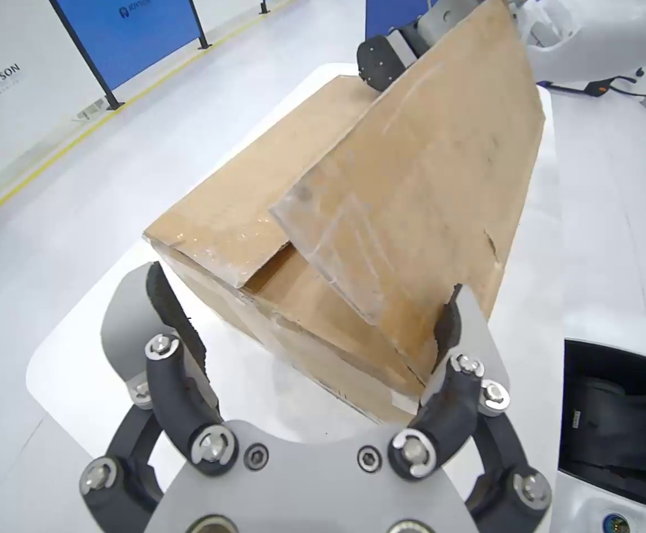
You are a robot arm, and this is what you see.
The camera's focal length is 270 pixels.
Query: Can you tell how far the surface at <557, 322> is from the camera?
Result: ~29.2 cm
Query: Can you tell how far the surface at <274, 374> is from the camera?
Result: ~28.7 cm
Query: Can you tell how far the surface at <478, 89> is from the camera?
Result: ~18.9 cm
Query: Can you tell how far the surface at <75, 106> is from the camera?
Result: ~208.0 cm
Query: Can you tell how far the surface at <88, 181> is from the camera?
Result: ~171.2 cm
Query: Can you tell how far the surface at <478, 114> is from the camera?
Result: ~18.7 cm
